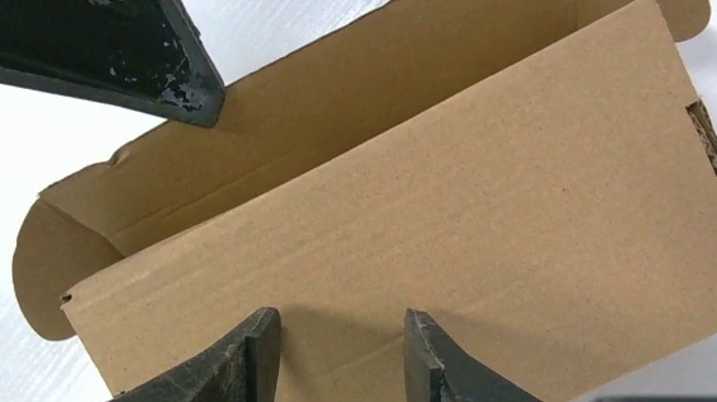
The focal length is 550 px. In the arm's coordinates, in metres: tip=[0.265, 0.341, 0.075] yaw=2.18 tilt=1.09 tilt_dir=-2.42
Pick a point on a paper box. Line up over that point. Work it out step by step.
Paper box: pixel (465, 167)
Where the gripper would land: (343, 327)
Error right in the picture ≈ 0.035 m
Error up in the picture ≈ 0.041 m
Picture right, in the arm's axes = (cos(yaw), sin(yaw)) = (cos(2.18), sin(2.18)) = (-0.572, 0.820)
Picture up, in the arm's axes = (-sin(yaw), cos(yaw)) = (-0.820, -0.572)
Move = error right · picture right + error up · picture up = 0.035 · (-0.572, 0.820) + 0.041 · (-0.820, -0.572) = (-0.054, 0.005) m
Goal = tip + move = (0.265, 0.341) + (-0.054, 0.005) = (0.211, 0.346) m
Length of the move = √((-0.054)² + 0.005²) = 0.054 m
Lined up before the move (within 0.02 m)? 0.054 ≥ 0.02, so no
